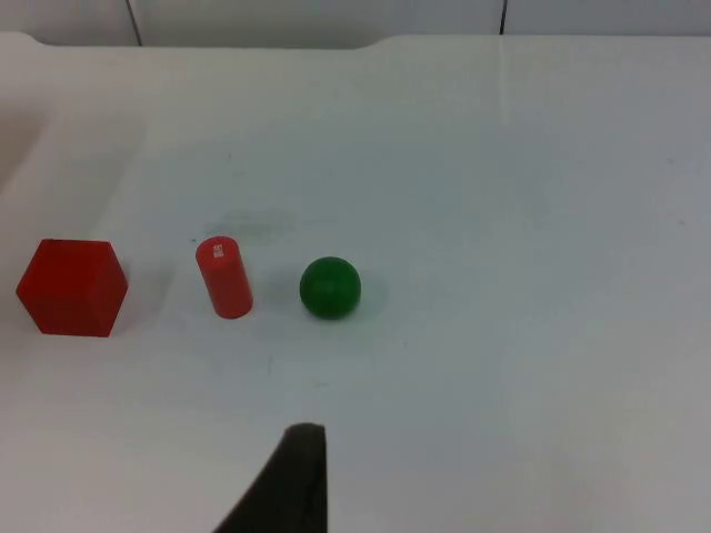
**Once the image is turned upside down by a half-turn rotation, is the green ball on the left or right of the red cube at (72, 287)?**
left

**A tight bounding box around the green ball must grow to also include the red cube at (72, 287). Which side edge has to be pushed outward, the right or left one?**
left

**If the picture stays fixed, which way must the frame move to put the red cylinder at (224, 277) in the centre, left or right?**
left

